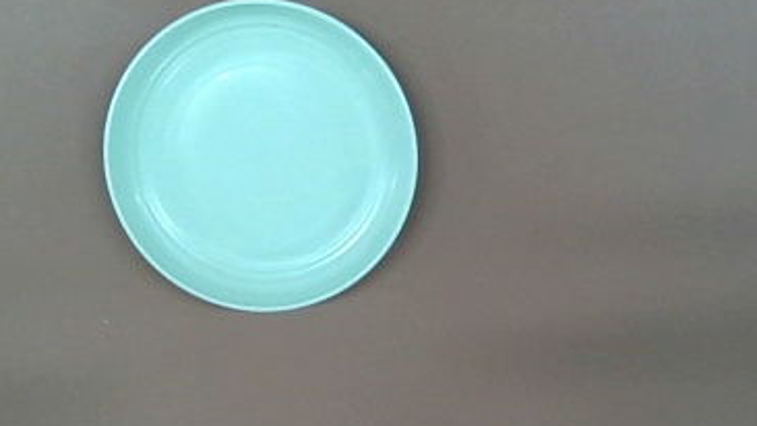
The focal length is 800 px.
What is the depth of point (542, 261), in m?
0.553
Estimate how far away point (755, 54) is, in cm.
51.8
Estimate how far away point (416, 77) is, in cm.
51.9
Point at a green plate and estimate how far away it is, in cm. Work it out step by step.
Pixel: (259, 154)
Edge pixels: (102, 156), (418, 156)
Span in the image = 418 - 102 = 316 px
True span ≈ 20.0 cm
Depth = focal length · true span / span in the image = 800 · 20.0 / 316 = 50.6 cm
